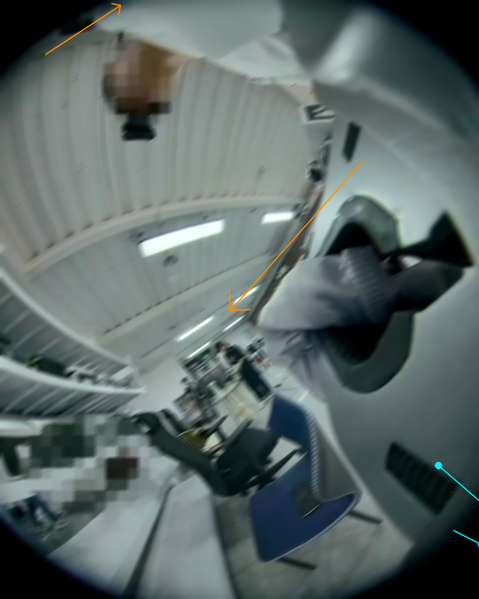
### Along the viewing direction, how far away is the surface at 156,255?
1.95 metres.

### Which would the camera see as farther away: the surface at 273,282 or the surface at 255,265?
The surface at 273,282.

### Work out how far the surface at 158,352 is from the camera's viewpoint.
3.98 metres.

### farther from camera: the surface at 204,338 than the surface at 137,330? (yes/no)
Yes.

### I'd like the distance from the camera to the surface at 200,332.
4.61 metres.

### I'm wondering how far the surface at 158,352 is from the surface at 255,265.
4.13 metres.

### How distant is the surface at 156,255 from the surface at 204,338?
3.42 metres.

